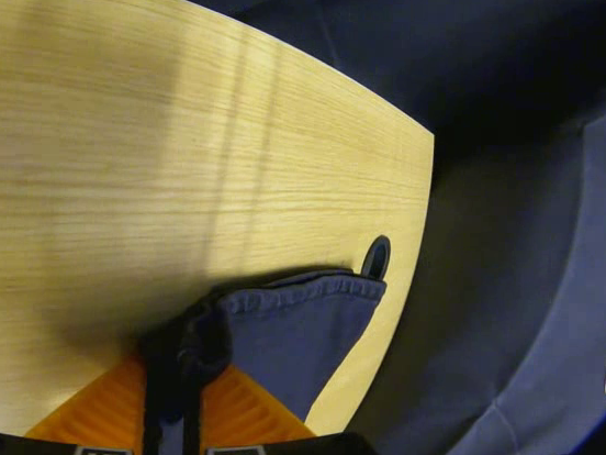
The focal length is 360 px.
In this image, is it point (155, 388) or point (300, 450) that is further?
point (155, 388)

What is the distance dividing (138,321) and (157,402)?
0.050 metres

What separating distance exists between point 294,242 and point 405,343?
309mm

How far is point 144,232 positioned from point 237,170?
5.6 cm

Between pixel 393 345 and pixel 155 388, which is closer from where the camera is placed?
pixel 155 388

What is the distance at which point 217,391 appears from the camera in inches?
4.19

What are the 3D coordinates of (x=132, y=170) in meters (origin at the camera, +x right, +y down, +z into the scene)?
(-0.062, -0.024, 0.116)

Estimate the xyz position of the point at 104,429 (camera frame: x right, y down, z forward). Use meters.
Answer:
(-0.048, 0.066, 0.072)

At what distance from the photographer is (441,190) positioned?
414 mm

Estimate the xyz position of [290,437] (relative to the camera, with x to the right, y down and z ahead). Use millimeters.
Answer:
(2, 67, 85)

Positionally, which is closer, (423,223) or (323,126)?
(323,126)

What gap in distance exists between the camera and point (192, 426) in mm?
85

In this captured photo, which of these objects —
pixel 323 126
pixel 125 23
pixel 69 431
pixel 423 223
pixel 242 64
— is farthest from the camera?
pixel 423 223

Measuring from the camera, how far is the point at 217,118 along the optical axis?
0.143m

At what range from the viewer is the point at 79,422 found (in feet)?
0.233

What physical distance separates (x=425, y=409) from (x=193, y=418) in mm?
415

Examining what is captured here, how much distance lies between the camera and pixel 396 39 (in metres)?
0.415

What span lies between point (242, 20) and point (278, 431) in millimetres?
586

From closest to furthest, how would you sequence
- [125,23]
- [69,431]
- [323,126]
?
[69,431] → [125,23] → [323,126]

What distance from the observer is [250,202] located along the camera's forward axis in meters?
0.171

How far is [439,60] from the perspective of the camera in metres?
0.397

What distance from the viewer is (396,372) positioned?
0.430m

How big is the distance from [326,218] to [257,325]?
0.093 metres
